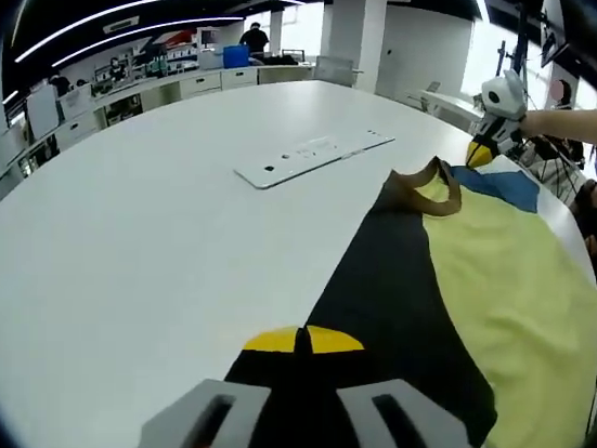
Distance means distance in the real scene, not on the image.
point x=291, y=272 distance from point x=340, y=201:
9.3 cm.
point x=387, y=357 camera distance:
10.6 cm.
front-most of point x=223, y=48, point x=126, y=223:
Point x=126, y=223.
point x=126, y=223–point x=194, y=351 distance:
14.9 cm.
